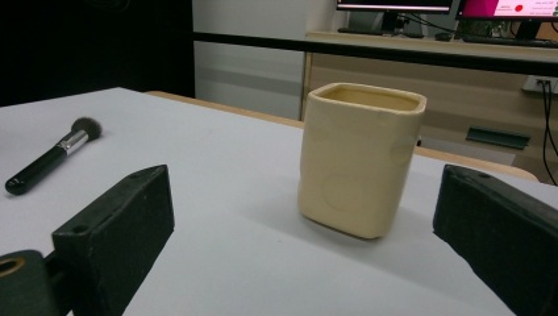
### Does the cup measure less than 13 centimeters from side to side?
yes

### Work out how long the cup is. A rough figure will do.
13 centimeters

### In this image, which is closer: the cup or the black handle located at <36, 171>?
the cup

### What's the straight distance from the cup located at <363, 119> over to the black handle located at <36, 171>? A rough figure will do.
31 centimeters

